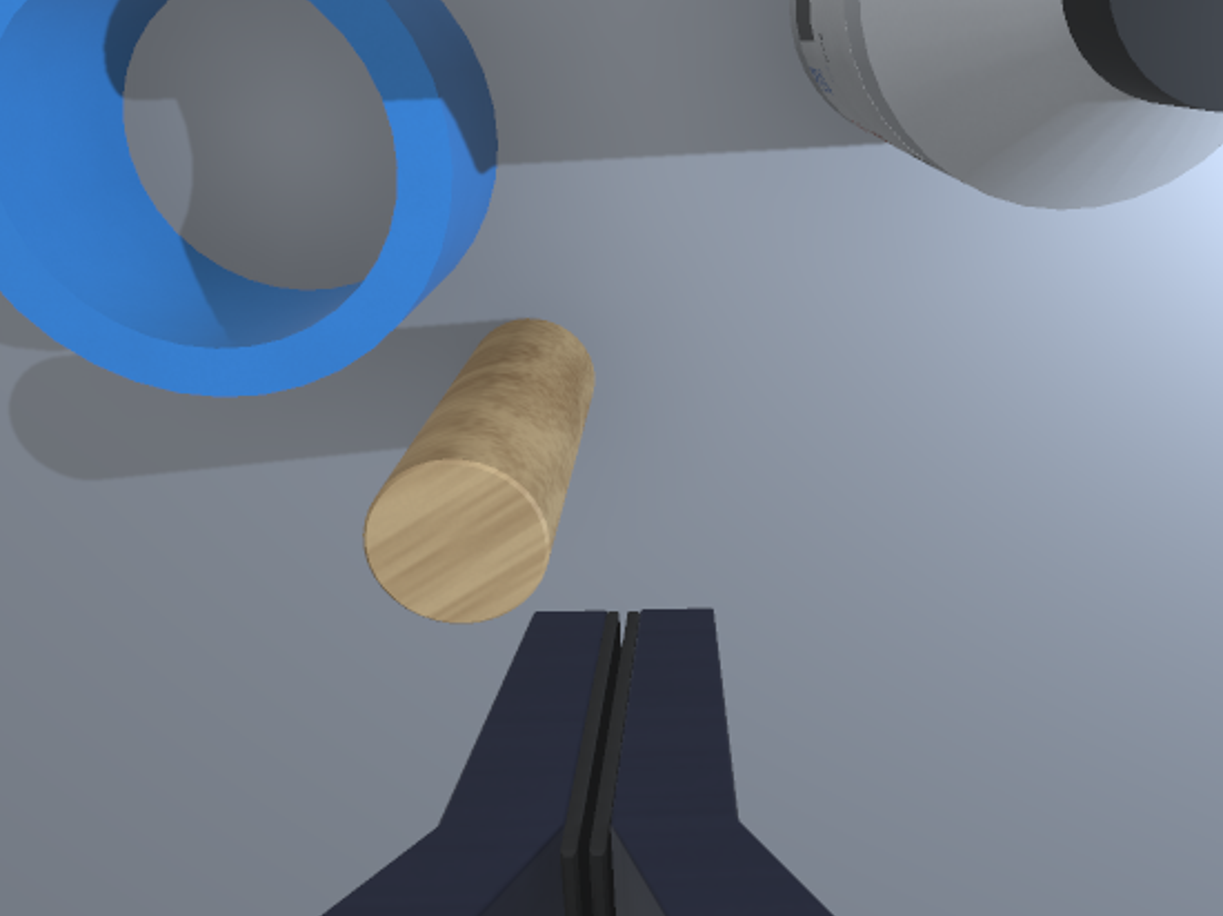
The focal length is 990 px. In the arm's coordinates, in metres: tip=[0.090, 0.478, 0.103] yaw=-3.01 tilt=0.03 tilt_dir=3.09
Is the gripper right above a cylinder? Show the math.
Cylinder: pixel (485, 479)
Going straight down, the gripper lands at: (663, 287)
Error right in the image ≈ -0.029 m
Error up in the image ≈ -0.010 m
Image right, in the arm's axes = (cos(yaw), sin(yaw)) = (cos(-3.01), sin(-3.01)) = (-0.991, -0.131)
Image up, in the arm's axes = (-sin(yaw), cos(yaw)) = (0.131, -0.991)
Move = error right × image right + error up × image up = -0.029 × (-0.991, -0.131) + (-0.010) × (0.131, -0.991) = (0.027, 0.014) m
Goal = tip + move = (0.090, 0.478) + (0.027, 0.014) = (0.117, 0.492) m
Distance to move = √(0.027² + 0.014²) = 0.030 m
Lined up (within 0.02 m)? 0.030 ≥ 0.02, so no
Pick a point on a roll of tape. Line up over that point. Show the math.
Roll of tape: pixel (78, 174)
Going straight down, the gripper lands at: (663, 287)
Error right in the image ≈ -0.125 m
Error up in the image ≈ 0.034 m
Image right, in the arm's axes = (cos(yaw), sin(yaw)) = (cos(-3.01), sin(-3.01)) = (-0.991, -0.131)
Image up, in the arm's axes = (-sin(yaw), cos(yaw)) = (0.131, -0.991)
Move = error right × image right + error up × image up = -0.125 × (-0.991, -0.131) + 0.034 × (0.131, -0.991) = (0.128, -0.017) m
Goal = tip + move = (0.090, 0.478) + (0.128, -0.017) = (0.218, 0.461) m
Distance to move = √(0.128² + (-0.017)²) = 0.129 m
Lined up to begin with (within 0.02 m)? 0.129 ≥ 0.02, so no
